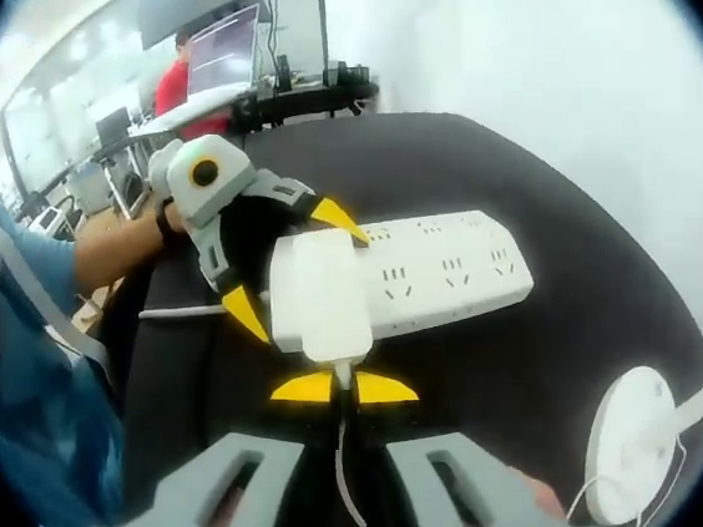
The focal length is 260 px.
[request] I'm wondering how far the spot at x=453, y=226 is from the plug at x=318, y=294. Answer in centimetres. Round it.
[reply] 14 cm
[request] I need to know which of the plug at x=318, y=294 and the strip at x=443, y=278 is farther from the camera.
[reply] the strip
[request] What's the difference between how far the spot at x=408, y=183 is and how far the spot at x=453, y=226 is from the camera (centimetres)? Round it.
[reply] 13 cm
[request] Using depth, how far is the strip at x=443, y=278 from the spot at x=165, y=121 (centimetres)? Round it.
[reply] 68 cm
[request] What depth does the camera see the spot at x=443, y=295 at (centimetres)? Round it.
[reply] 17 cm
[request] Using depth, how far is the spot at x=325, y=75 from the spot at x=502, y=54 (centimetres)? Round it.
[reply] 97 cm
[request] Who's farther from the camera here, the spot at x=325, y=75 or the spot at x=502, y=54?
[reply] the spot at x=325, y=75
